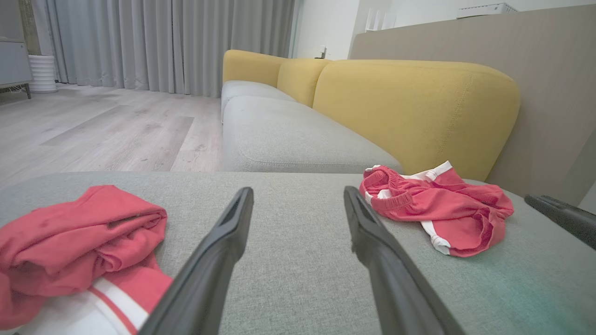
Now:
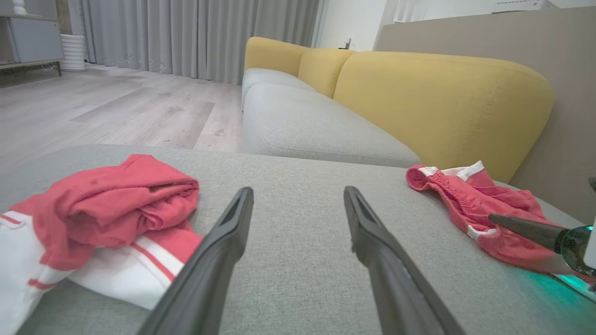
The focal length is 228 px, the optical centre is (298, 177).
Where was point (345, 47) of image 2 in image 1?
[321, 57]
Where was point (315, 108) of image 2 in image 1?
[294, 118]
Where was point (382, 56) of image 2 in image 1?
[357, 64]
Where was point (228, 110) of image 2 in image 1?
[208, 124]
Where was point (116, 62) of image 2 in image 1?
[89, 81]
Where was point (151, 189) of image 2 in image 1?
[109, 225]
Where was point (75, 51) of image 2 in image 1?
[45, 72]
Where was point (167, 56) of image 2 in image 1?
[143, 73]
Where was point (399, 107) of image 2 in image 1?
[376, 113]
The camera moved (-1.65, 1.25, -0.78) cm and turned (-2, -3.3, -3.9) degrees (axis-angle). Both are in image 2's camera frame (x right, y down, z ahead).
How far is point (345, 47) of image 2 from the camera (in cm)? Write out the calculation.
Same point in image 1: (321, 57)
Lens distortion: small
Without the rotation = (321, 57) rotated by (2, 3.3, 3.9) degrees = (344, 48)
Shift in x = 344 - 345 = -1 px, too small to triangulate
Depth by eye ≈ 221.0 cm
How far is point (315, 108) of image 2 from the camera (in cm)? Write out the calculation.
Same point in image 1: (294, 118)
Lens distortion: small
Without the rotation = (294, 118) rotated by (2, 3.3, 3.9) degrees = (311, 110)
Shift in x = 311 - 315 = -4 px, too small to triangulate
Depth by eye ≈ 95.9 cm
